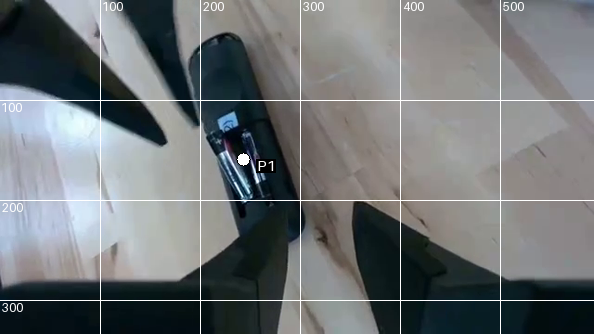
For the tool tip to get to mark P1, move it 1.6 in left, 0.0 in up and 2.4 in forward.
